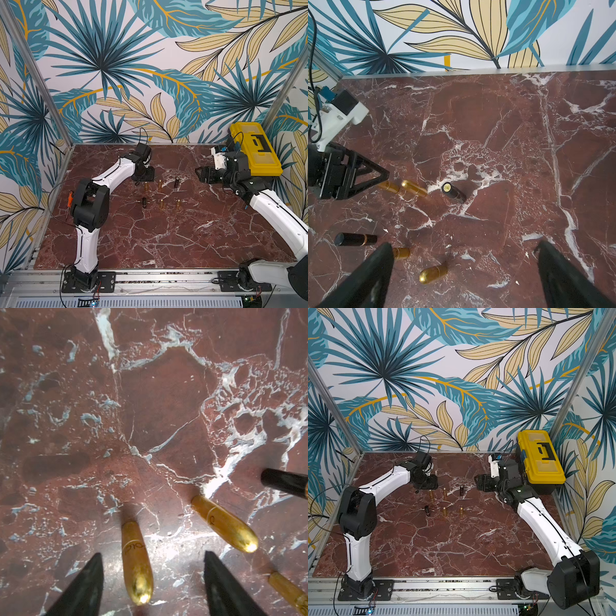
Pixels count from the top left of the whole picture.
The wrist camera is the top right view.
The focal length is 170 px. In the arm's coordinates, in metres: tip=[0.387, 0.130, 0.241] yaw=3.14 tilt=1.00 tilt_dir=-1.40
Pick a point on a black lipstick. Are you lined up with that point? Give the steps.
Black lipstick: pixel (452, 192)
Going straight down, the gripper lands at: (500, 255)
Gap right in the image ≈ -0.062 m
Gap up in the image ≈ 0.082 m
Image right, in the arm's axes = (cos(yaw), sin(yaw)) = (cos(3.14), sin(3.14)) = (-1.000, 0.002)
Image up, in the arm's axes = (-sin(yaw), cos(yaw)) = (-0.002, -1.000)
Move = gap right * image right + gap up * image up = -0.062 * (-1.000, 0.002) + 0.082 * (-0.002, -1.000) = (0.062, -0.082) m
Goal = tip + move = (0.387, 0.130) + (0.062, -0.082) = (0.449, 0.048) m
Distance to move = sqrt(0.062^2 + (-0.082)^2) = 0.103 m
Lined up (within 0.02 m)? 0.103 >= 0.02, so no
